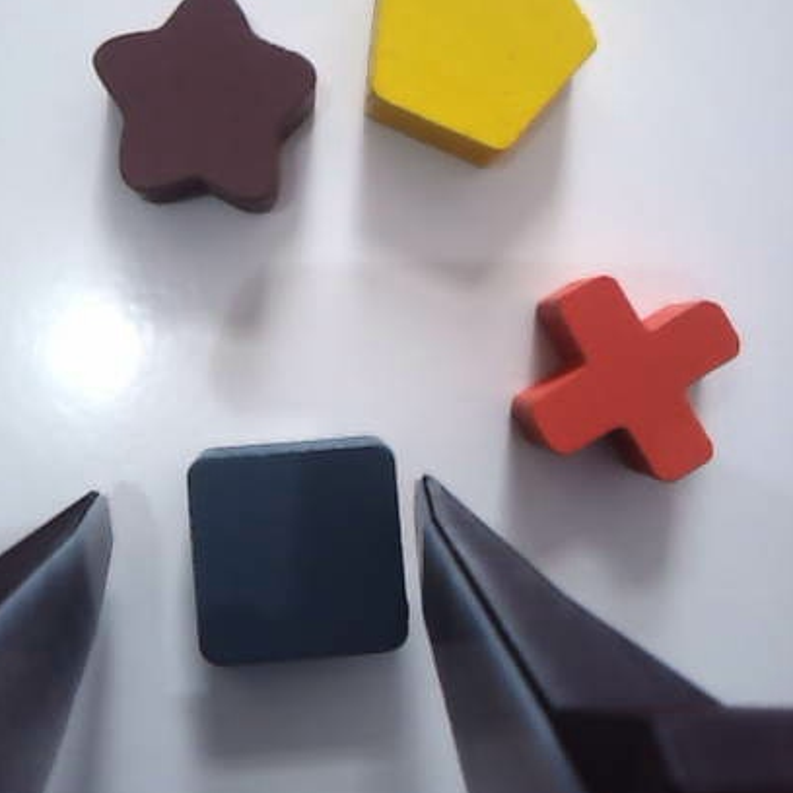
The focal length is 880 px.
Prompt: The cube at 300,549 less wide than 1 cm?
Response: nope

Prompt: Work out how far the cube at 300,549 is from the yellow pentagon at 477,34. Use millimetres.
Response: 86 mm

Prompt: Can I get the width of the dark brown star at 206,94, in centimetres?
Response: About 3.4 cm across.

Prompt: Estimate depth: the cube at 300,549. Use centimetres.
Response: Maybe 13.4 cm.

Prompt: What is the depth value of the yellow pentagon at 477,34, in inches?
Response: It's 5.6 in away.

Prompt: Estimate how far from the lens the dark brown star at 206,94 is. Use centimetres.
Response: Somewhere near 14.0 cm.

